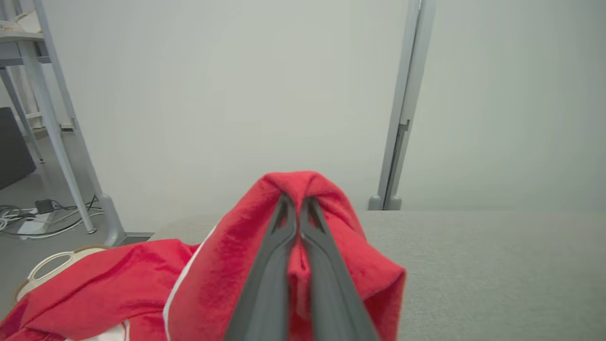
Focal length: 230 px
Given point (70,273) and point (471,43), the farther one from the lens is point (471,43).
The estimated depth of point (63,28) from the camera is 59 cm.
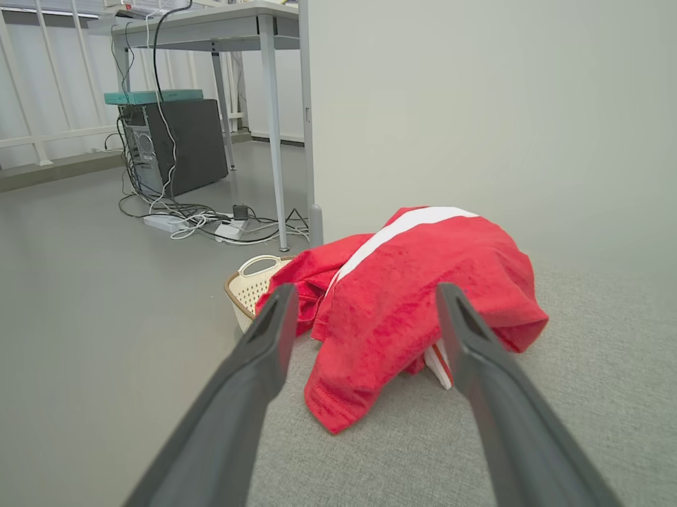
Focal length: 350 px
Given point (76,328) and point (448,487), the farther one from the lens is point (76,328).
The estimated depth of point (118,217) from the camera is 178 cm.
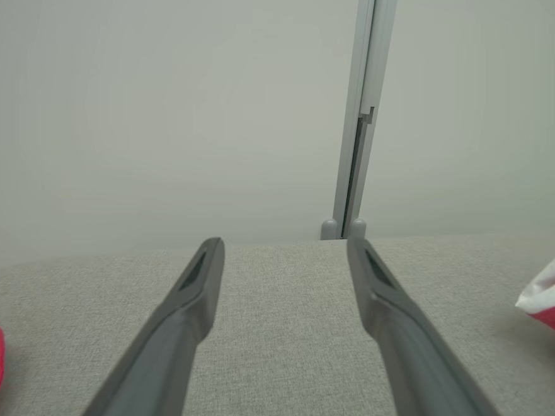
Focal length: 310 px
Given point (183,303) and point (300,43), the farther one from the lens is point (300,43).
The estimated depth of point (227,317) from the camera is 28 cm.
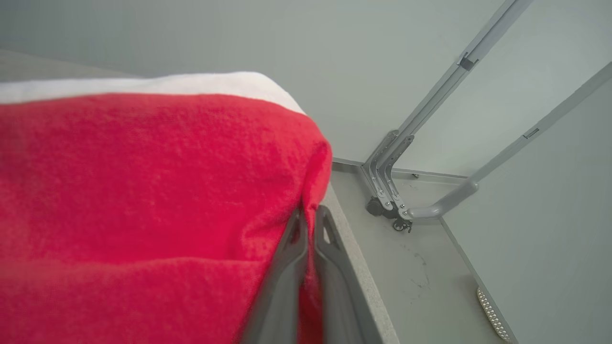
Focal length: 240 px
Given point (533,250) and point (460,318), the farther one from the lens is point (460,318).
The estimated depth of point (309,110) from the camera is 64 cm.
